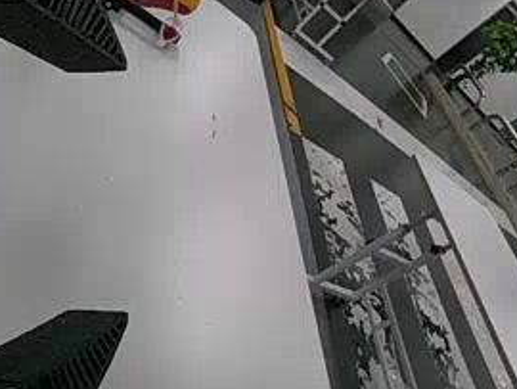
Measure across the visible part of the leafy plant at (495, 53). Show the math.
Physical size ≈ 81.7 cm
Edge pixels: (494, 21), (497, 71)
Size in the image = √((497 − 494)² + (71 − 21)²) = 50 px
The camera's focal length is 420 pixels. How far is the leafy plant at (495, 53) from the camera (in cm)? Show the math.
Depth = focal length × physical size / size in the image = 420 × 81.7 / 50 = 686.3 cm
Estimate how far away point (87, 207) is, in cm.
38.1
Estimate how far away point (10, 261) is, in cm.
30.8
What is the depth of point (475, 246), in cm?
124.1
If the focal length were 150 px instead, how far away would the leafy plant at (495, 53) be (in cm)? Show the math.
Depth = focal length × physical size / size in the image = 150 × 81.7 / 50 = 245.1 cm
